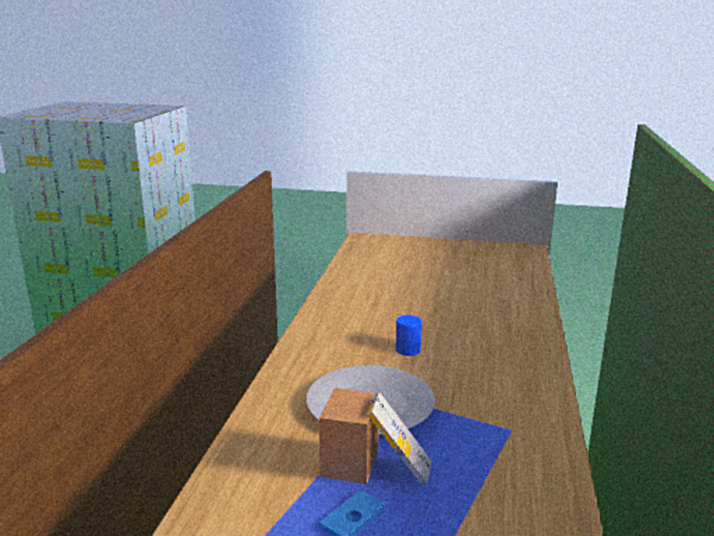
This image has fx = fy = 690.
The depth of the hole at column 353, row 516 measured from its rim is 0.8 cm.
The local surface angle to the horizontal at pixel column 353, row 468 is 90 degrees.
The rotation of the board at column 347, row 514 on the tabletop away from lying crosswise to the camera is 50 degrees.
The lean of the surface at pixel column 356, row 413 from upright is 90 degrees.
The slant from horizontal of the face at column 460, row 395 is 0 degrees.
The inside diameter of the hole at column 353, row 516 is 2.2 cm.
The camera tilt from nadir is 69 degrees.
